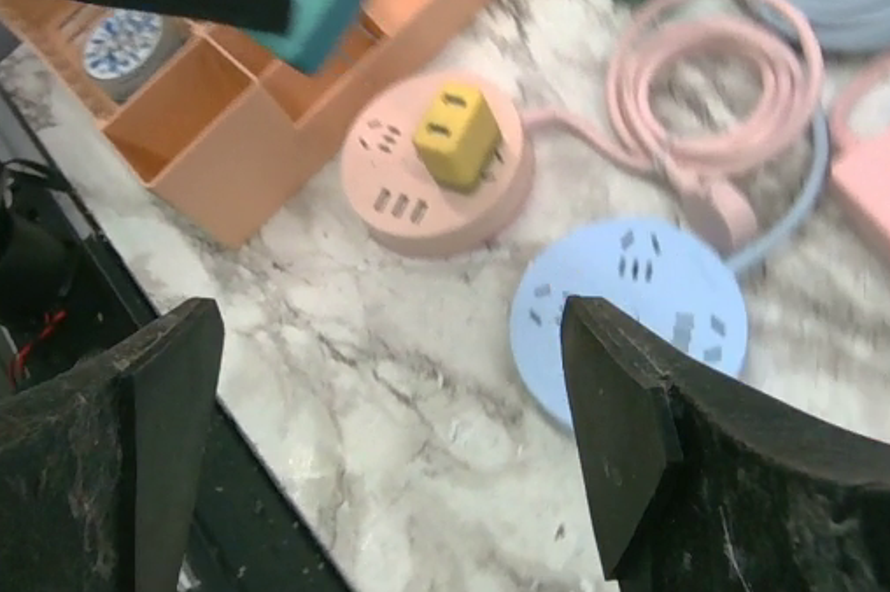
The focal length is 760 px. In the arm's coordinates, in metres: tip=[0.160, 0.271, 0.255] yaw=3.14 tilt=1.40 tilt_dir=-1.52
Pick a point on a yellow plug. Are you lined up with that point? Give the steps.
Yellow plug: pixel (456, 139)
Going straight down, the gripper lands at: (575, 503)
Error right in the picture ~ -0.029 m
Error up in the picture ~ 0.159 m
Picture right, in the arm's axes = (cos(yaw), sin(yaw)) = (cos(3.14), sin(3.14)) = (-1.000, 0.002)
Picture up, in the arm's axes = (-sin(yaw), cos(yaw)) = (-0.002, -1.000)
Move = error right * picture right + error up * picture up = -0.029 * (-1.000, 0.002) + 0.159 * (-0.002, -1.000) = (0.029, -0.159) m
Goal = tip + move = (0.160, 0.271) + (0.029, -0.159) = (0.189, 0.112) m
Length of the move = sqrt(0.029**2 + (-0.159)**2) = 0.162 m
Lined up (within 0.02 m)? 0.162 >= 0.02, so no
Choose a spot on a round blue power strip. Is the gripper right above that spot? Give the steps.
Round blue power strip: pixel (631, 261)
Going straight down, the gripper lands at: (575, 503)
Error right in the picture ~ 0.043 m
Error up in the picture ~ 0.102 m
Picture right, in the arm's axes = (cos(yaw), sin(yaw)) = (cos(3.14), sin(3.14)) = (-1.000, 0.002)
Picture up, in the arm's axes = (-sin(yaw), cos(yaw)) = (-0.002, -1.000)
Move = error right * picture right + error up * picture up = 0.043 * (-1.000, 0.002) + 0.102 * (-0.002, -1.000) = (-0.043, -0.102) m
Goal = tip + move = (0.160, 0.271) + (-0.043, -0.102) = (0.117, 0.169) m
Length of the move = sqrt((-0.043)**2 + (-0.102)**2) = 0.111 m
Lined up (within 0.02 m)? 0.111 >= 0.02, so no
